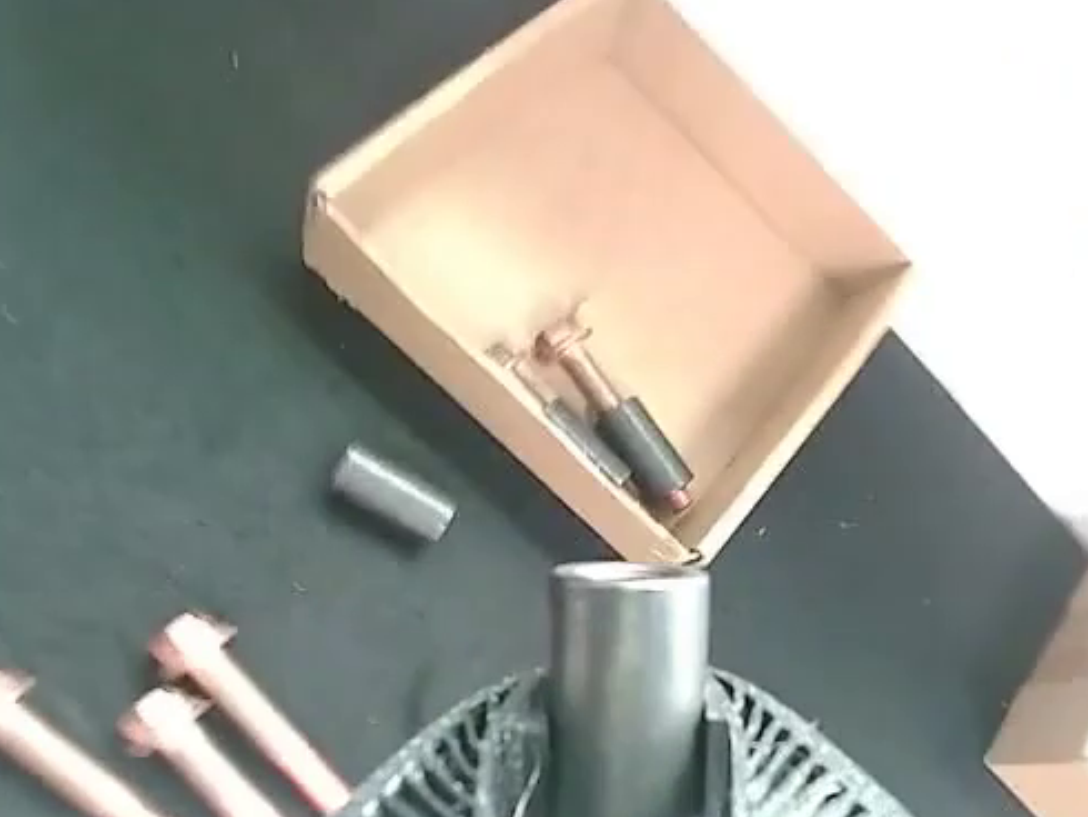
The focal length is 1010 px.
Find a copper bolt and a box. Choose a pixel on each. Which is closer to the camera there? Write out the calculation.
Copper bolt: pixel (3, 720), depth ≈ 25.7 cm
Box: pixel (596, 169), depth ≈ 36.1 cm
Comparison: 25.7 < 36.1
Closer to the camera: copper bolt
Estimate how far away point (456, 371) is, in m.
0.308
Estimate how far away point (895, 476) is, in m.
0.414
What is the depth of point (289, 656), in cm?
30.3
